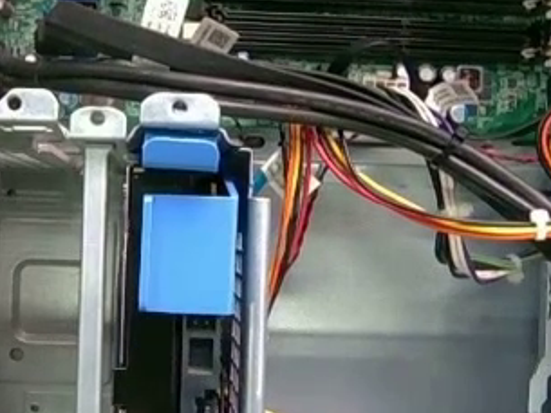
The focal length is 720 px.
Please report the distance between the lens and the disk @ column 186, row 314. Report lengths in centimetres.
15.9 centimetres

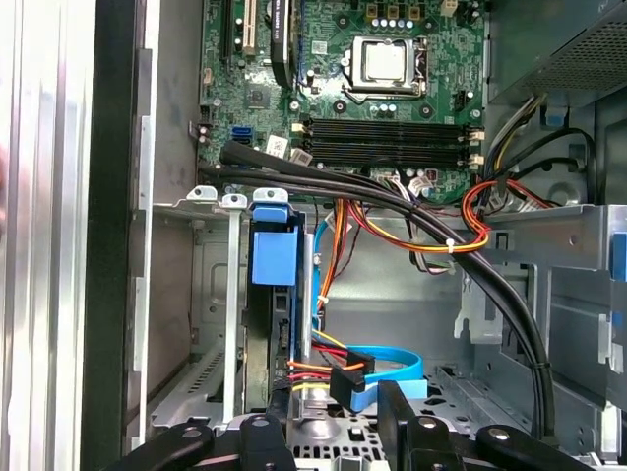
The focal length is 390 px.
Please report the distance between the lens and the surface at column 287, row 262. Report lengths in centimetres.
19.3 centimetres

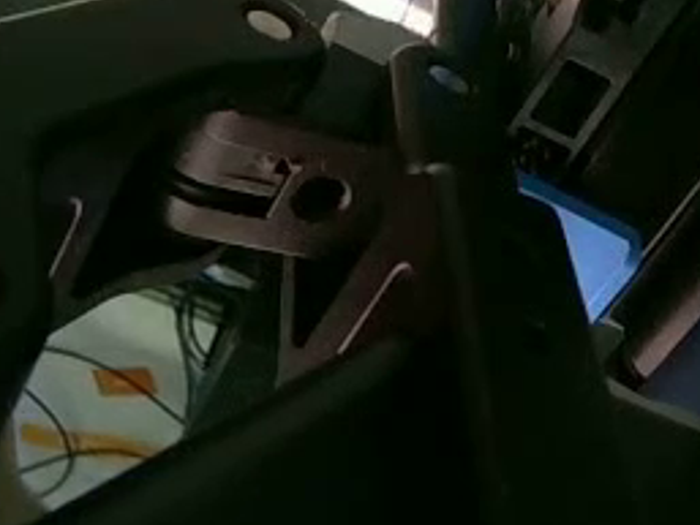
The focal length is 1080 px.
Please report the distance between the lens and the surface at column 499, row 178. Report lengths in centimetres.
10.5 centimetres

